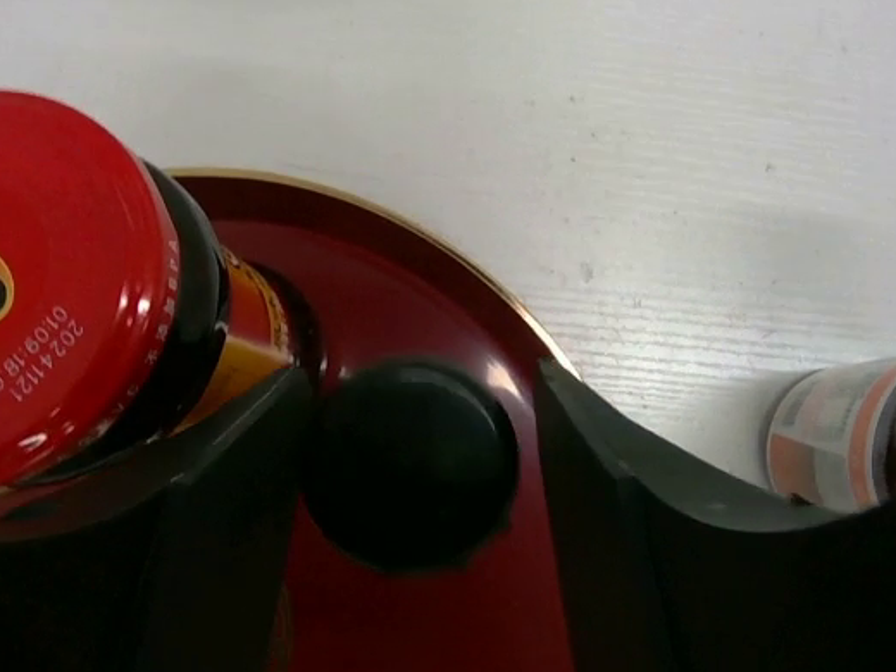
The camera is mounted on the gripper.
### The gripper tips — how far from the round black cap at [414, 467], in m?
I'd put it at 0.029m.

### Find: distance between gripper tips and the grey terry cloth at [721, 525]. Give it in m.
I don't see a grey terry cloth.

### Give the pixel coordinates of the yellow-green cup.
This image doesn't seem to have a yellow-green cup in it.

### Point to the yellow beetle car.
The camera can't see the yellow beetle car from here.

